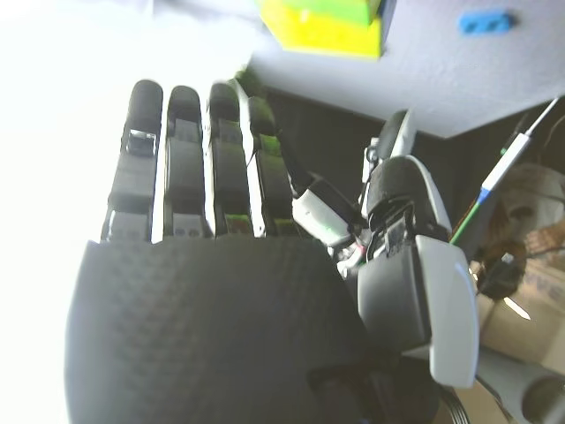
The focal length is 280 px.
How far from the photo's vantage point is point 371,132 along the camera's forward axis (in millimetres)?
917

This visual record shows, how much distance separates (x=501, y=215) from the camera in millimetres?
1954
